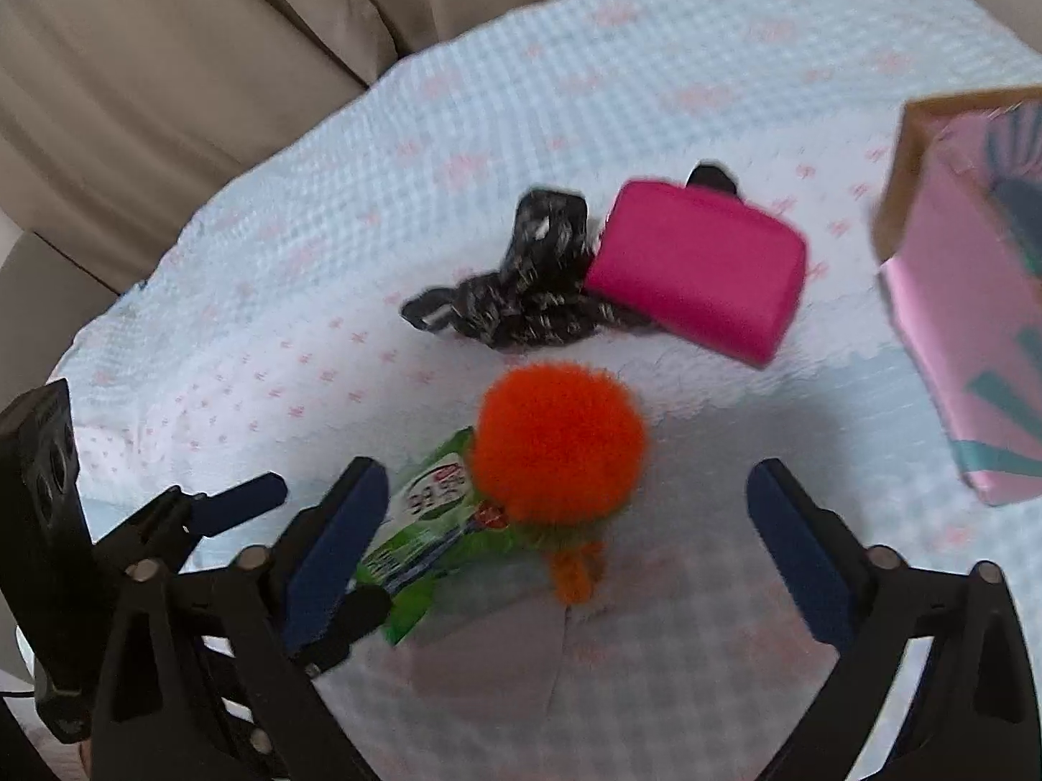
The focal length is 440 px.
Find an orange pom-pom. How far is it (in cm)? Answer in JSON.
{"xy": [561, 438], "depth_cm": 15.3}
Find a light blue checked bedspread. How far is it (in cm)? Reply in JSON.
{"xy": [266, 348], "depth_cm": 32.2}
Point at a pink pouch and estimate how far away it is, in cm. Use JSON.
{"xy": [697, 260], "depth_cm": 18.1}
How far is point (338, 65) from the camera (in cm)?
48.9
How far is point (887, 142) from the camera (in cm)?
21.8
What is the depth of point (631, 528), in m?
0.18
